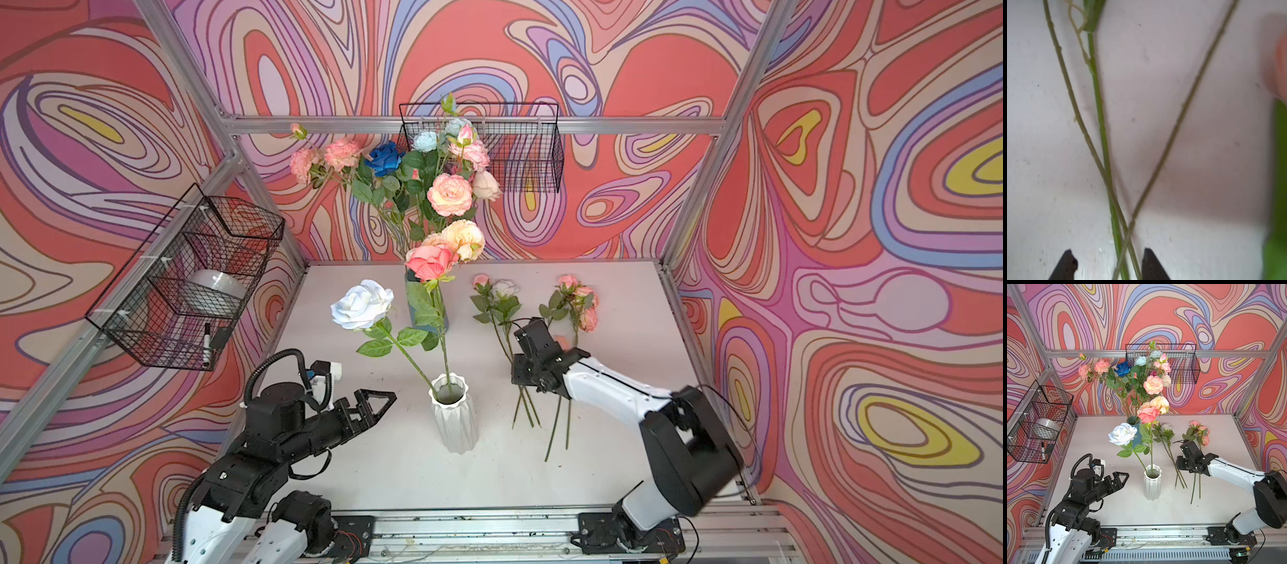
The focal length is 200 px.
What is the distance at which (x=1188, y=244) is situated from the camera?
0.158 metres

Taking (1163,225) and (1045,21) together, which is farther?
(1045,21)

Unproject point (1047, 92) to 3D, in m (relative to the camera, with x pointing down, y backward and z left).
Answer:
(-0.041, -0.174, 0.093)

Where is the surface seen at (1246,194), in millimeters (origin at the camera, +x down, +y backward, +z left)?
(36, -159, -67)

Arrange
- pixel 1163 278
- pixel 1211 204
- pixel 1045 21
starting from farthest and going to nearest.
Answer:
pixel 1045 21 > pixel 1211 204 > pixel 1163 278

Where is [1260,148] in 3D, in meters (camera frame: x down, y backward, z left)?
(0.006, -0.161, -0.076)

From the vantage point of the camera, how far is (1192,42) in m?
0.171

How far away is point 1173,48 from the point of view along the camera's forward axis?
0.561 ft

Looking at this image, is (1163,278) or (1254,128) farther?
(1254,128)

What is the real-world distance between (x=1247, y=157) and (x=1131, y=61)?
0.112 m

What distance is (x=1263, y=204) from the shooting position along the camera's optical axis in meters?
0.157

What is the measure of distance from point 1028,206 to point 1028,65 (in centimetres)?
12.4

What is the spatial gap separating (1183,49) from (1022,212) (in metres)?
0.192

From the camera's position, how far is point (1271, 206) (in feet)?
0.514

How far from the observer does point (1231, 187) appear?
0.160 metres

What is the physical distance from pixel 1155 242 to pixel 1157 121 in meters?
0.088

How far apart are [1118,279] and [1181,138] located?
116 millimetres

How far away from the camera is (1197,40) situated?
17.1cm

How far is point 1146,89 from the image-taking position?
0.555ft

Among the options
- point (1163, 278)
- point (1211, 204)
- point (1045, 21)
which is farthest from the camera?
point (1045, 21)

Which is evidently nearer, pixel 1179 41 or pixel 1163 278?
pixel 1163 278

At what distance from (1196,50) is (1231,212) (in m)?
0.116

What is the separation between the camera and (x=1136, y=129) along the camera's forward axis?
167 mm
